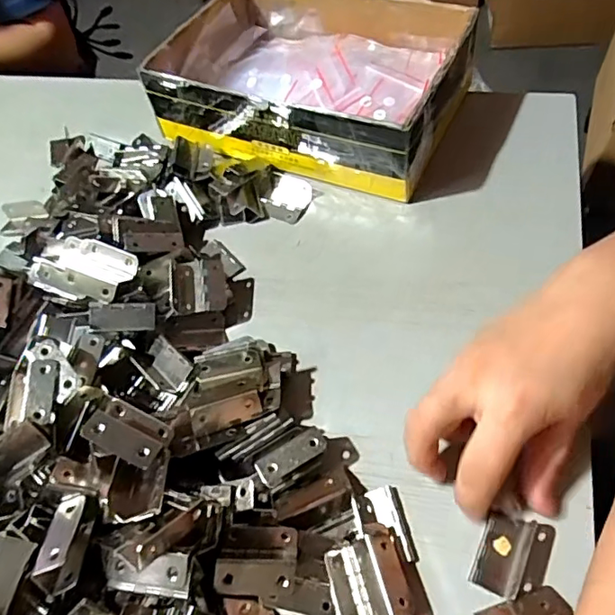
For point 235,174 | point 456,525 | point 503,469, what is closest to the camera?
point 503,469

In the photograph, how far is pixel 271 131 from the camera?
0.45m

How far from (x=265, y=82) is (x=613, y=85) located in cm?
45.5

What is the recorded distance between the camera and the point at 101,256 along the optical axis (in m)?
0.40

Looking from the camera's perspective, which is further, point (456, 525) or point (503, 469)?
point (456, 525)

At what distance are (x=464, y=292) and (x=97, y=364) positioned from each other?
0.815 feet

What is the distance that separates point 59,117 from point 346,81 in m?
0.30

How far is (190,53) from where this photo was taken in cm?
50.6

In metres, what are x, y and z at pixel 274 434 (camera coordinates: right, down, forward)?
(-0.019, 0.075, 0.328)

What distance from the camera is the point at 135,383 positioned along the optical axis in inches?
13.65

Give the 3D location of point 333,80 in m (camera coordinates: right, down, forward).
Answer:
(0.023, -0.200, 0.476)

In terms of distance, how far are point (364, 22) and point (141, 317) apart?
0.36 meters

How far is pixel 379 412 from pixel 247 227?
7.65 inches

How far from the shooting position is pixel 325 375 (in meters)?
0.37

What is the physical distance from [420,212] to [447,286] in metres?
0.08

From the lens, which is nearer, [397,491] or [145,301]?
[397,491]

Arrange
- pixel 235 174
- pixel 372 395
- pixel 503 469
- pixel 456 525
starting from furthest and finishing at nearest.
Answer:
pixel 235 174 → pixel 372 395 → pixel 456 525 → pixel 503 469

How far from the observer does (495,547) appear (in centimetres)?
28.9

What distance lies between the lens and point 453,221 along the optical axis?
0.43 m

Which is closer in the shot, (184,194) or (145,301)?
(145,301)

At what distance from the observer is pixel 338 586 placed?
281 mm

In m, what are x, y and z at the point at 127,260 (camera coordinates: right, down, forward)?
(-0.125, -0.033, 0.391)

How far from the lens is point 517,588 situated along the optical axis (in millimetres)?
276
